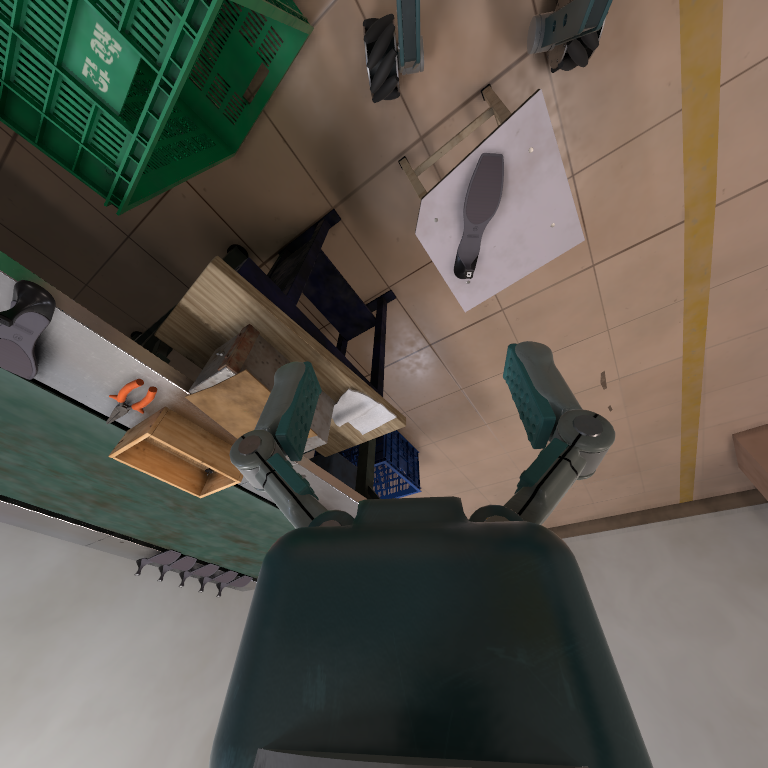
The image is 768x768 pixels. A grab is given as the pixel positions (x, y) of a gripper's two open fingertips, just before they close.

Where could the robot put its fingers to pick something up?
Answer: [[456, 221], [490, 225]]

